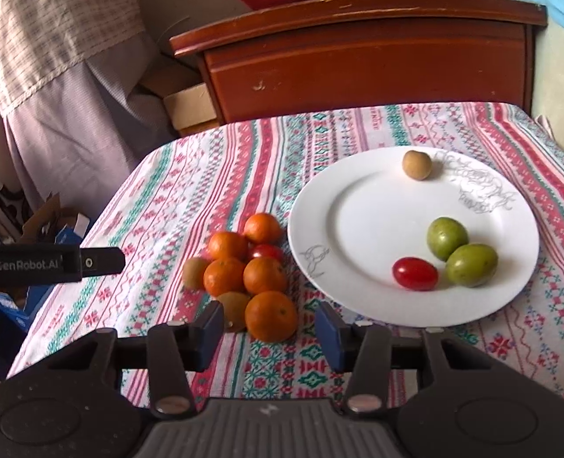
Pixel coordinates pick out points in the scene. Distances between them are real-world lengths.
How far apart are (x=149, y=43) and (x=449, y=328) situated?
2.386 ft

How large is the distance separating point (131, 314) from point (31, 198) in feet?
1.79

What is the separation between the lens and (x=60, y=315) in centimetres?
25.2

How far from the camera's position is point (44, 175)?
519mm

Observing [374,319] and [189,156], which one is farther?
[189,156]

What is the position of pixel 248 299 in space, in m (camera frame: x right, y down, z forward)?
(-0.022, 0.047, 0.211)

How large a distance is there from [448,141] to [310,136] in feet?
0.55

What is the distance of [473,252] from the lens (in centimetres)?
17.6

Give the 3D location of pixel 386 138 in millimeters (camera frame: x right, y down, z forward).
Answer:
(122, -105, 356)

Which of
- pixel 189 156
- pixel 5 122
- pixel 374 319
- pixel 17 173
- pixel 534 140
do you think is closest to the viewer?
pixel 374 319

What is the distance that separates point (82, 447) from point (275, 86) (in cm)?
41.7

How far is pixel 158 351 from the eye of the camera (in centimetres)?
7.6

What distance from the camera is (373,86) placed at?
37.1 centimetres

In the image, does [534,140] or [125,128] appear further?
[125,128]

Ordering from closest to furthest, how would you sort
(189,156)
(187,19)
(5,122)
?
1. (189,156)
2. (5,122)
3. (187,19)

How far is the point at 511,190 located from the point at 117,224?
0.41 m

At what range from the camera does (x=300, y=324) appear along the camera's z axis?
206 millimetres

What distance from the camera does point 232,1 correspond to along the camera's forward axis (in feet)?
2.12

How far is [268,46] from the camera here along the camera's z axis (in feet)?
1.16

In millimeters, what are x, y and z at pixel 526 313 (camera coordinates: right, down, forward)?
(162, 55, 165)

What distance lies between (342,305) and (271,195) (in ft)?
0.52

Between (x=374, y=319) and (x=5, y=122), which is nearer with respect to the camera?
(x=374, y=319)

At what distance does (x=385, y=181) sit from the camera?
29.1 centimetres
